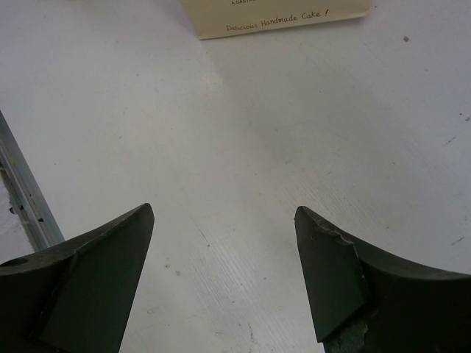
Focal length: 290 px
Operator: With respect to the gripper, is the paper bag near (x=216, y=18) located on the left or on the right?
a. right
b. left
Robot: b.
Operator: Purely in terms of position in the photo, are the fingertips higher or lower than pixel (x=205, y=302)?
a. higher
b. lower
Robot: a.
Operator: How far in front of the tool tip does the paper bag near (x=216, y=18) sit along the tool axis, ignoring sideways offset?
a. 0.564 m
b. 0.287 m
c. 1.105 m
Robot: b.
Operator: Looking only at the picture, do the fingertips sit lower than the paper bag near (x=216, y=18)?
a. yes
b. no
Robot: a.
